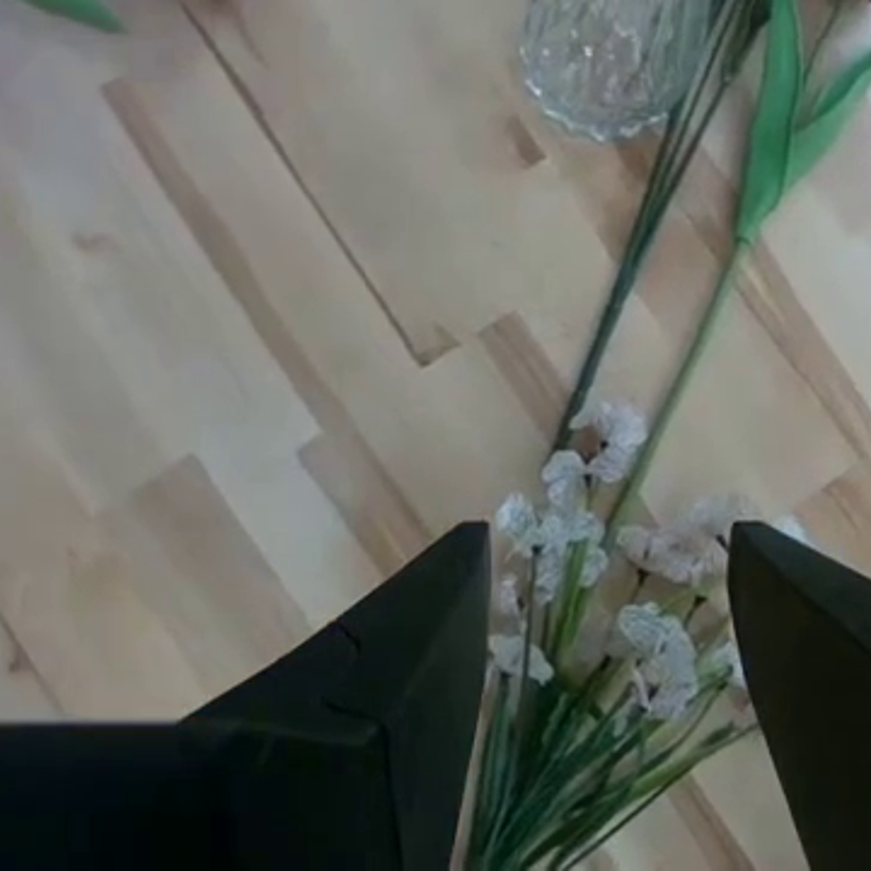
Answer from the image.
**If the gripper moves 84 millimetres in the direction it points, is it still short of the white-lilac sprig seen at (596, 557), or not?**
yes

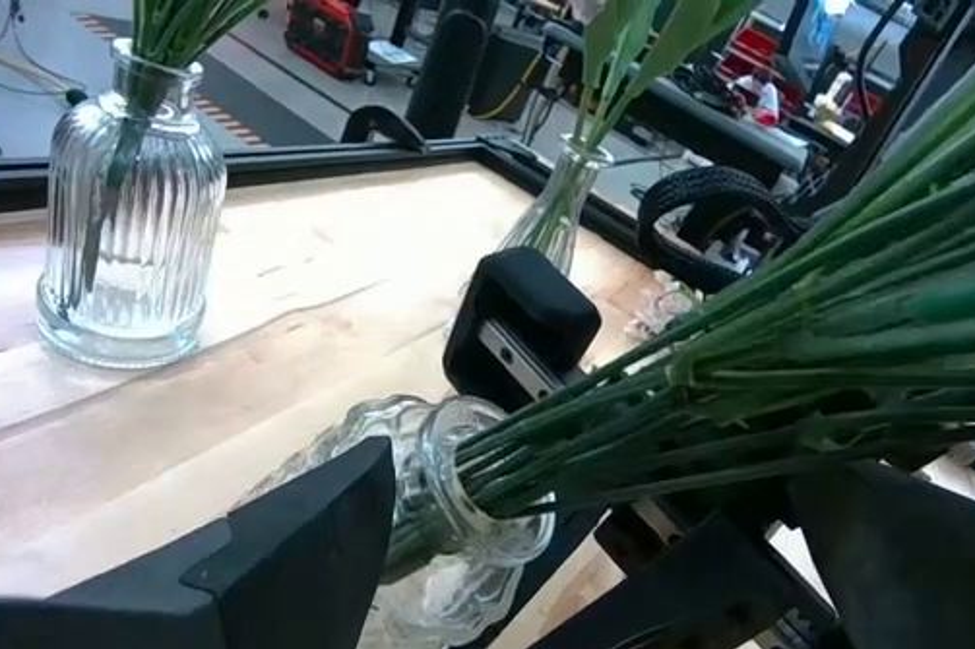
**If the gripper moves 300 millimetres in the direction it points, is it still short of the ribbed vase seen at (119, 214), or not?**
no

